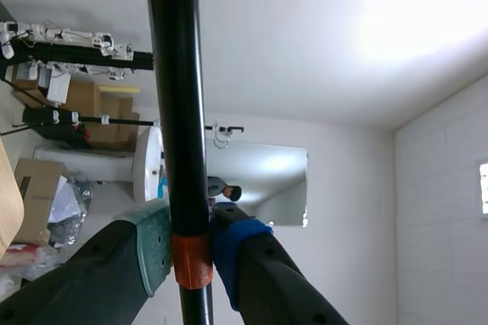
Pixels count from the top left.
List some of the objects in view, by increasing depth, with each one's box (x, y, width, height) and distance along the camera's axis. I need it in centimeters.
cardboard box: [7, 64, 46, 44]; 175.8 cm
black metal stand: [0, 106, 244, 30]; 184.5 cm
cardboard box: [13, 159, 56, 85]; 185.0 cm
clear plastic bag: [48, 180, 45, 67]; 196.9 cm
white sink: [34, 127, 129, 77]; 198.0 cm
cardboard box: [60, 81, 43, 36]; 201.1 cm
cardboard box: [86, 95, 53, 56]; 223.5 cm
wall mirror: [205, 139, 102, 87]; 248.9 cm

